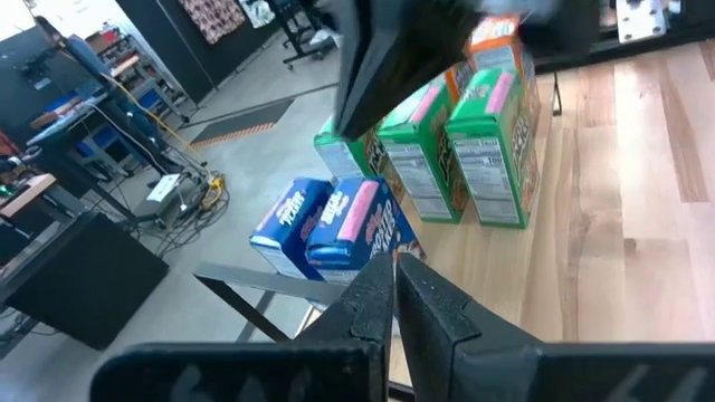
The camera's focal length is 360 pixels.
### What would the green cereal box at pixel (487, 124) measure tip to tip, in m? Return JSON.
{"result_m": 0.138}

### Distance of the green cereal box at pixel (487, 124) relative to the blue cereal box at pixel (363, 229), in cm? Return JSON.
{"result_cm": 11.9}

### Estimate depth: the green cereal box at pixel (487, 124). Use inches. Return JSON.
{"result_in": 10.3}

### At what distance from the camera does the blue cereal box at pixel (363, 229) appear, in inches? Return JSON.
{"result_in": 9.6}

